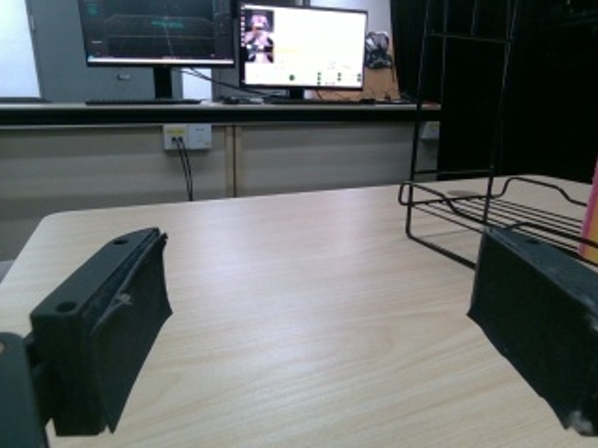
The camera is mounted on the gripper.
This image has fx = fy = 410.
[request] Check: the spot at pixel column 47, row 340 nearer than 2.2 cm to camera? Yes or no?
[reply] No
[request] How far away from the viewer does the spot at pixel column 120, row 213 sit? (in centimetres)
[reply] ~46.3 cm
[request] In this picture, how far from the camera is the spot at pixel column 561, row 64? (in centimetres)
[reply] ~114.5 cm
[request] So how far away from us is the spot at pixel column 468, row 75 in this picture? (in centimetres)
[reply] ~140.1 cm
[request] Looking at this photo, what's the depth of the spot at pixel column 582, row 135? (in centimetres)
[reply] ~111.5 cm
